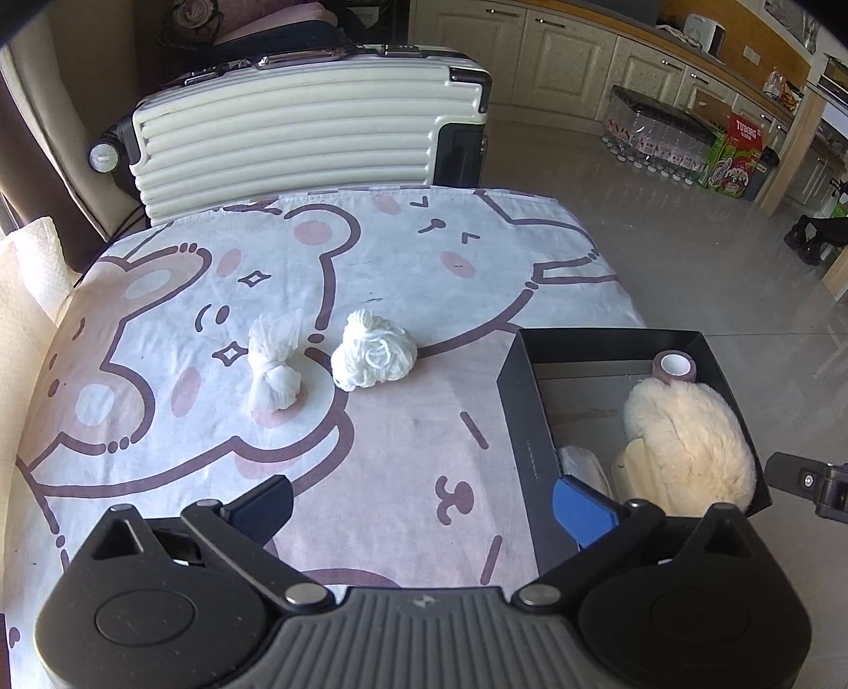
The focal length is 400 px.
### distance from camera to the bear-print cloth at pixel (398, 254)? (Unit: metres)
0.420 metres.

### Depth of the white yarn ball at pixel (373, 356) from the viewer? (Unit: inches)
11.7 inches.

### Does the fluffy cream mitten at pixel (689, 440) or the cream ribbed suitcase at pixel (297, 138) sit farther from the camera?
The cream ribbed suitcase.

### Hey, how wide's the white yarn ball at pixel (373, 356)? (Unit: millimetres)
58 millimetres.

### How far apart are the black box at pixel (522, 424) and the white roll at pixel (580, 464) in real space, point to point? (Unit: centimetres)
5.1 centimetres.

